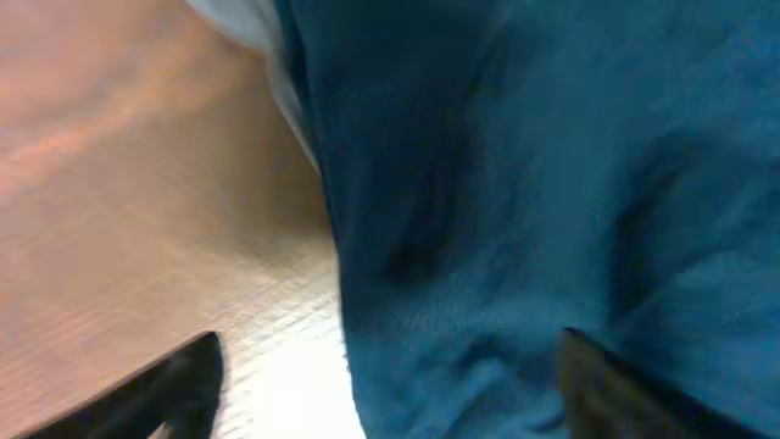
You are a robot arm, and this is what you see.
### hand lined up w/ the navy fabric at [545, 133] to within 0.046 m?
no

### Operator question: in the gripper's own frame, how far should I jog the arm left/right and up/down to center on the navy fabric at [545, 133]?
To center the navy fabric at [545, 133] on the tool axis, the gripper moves 6.0 cm to the right and 3.8 cm up.

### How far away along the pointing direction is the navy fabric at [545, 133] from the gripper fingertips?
The approach-axis offset between the TCP and the navy fabric at [545, 133] is 7.9 cm.

